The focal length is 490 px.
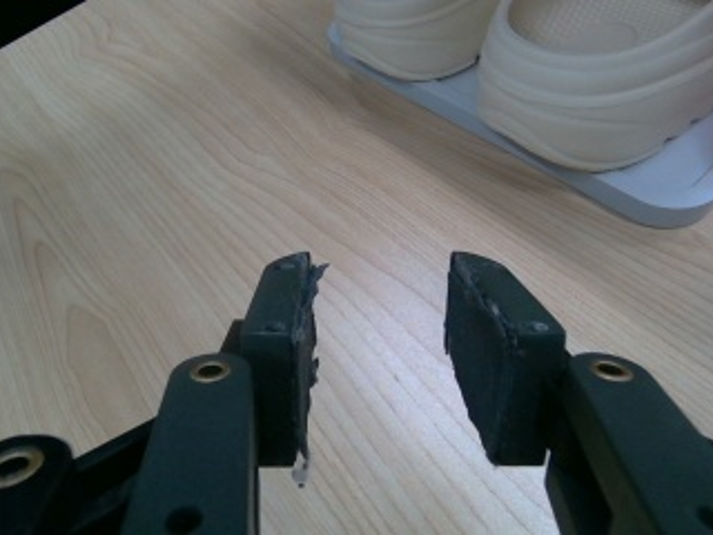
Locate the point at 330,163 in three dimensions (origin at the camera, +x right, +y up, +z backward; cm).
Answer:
(-1.4, 5.6, -26.2)

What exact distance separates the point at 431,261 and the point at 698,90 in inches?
4.84

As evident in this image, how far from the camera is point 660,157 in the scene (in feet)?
0.694

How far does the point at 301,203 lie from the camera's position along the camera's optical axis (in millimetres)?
250

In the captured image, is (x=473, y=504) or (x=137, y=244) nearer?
(x=473, y=504)

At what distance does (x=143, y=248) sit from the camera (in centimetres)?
25.3

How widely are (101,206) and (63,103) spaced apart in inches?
5.01

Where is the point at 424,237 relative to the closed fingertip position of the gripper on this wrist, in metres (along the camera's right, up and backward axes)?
(0.026, 0.020, -0.112)

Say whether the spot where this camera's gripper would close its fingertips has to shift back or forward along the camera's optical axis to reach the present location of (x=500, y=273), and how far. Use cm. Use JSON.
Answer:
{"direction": "back", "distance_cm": 1.9}

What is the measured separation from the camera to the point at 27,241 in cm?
27.2

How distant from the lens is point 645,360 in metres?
0.178

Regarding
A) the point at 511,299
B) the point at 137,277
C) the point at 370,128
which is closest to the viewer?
the point at 511,299

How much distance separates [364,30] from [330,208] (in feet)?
0.307

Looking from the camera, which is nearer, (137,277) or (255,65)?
(137,277)

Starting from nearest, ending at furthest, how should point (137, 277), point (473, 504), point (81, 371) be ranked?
point (473, 504) < point (81, 371) < point (137, 277)

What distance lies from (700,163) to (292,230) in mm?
181

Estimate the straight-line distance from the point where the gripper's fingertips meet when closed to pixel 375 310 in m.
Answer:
0.097

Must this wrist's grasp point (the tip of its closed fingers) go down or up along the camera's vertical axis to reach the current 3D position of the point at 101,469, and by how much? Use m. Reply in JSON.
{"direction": "down", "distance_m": 0.020}

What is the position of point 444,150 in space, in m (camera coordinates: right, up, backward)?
(0.045, 0.061, -0.252)

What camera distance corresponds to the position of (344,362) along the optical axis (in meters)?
0.198

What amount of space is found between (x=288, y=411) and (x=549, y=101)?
0.166 meters

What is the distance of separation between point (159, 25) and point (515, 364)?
417mm

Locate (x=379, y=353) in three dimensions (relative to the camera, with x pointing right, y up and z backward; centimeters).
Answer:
(0.9, -3.5, -19.7)

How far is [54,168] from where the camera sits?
30.6cm

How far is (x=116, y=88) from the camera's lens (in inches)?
13.57

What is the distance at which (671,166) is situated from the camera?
208 millimetres

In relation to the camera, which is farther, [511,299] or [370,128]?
[370,128]
